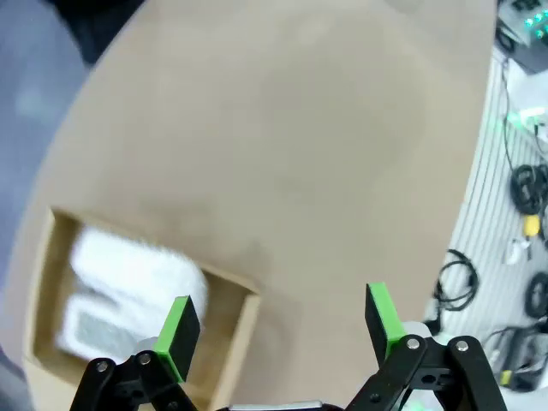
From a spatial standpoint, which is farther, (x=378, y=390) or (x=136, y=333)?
(x=136, y=333)

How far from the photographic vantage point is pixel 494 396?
0.06m

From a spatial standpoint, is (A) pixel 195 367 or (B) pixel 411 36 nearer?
(A) pixel 195 367

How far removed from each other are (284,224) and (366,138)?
17.1 centimetres

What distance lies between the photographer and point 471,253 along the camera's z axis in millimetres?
613

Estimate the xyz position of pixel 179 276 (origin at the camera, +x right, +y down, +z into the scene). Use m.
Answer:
(-0.093, 0.064, 0.286)

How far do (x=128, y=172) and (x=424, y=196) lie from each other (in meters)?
0.42

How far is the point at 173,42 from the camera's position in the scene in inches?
14.72

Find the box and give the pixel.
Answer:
(244, 295)

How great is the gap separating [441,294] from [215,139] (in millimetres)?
531

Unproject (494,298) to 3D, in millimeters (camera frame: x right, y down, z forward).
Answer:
(549, 221, 626)

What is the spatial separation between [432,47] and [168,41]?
448mm

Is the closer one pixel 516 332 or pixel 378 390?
pixel 378 390

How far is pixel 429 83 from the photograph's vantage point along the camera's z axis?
0.46 m

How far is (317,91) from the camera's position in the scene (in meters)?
0.41

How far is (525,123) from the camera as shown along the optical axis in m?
0.65

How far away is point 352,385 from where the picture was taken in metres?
0.41

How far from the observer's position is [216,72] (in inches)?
15.18
